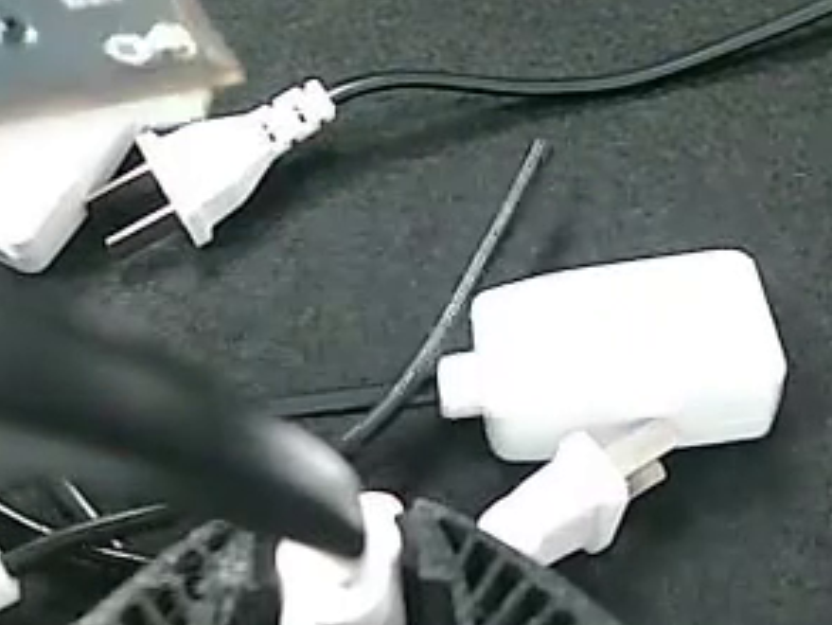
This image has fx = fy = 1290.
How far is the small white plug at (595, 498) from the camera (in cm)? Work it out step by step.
True span: about 1.6 cm
Opposite edges: (554, 453), (619, 524)
Span in pixels = sqrt((619 - 554)^2 + (524 - 453)^2) = 96 px
Depth = focal length * true span / span in pixels = 1290 * 1.6 / 96 = 21.5 cm
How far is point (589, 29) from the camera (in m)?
0.28
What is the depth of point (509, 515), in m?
0.20
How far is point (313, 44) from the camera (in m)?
0.28
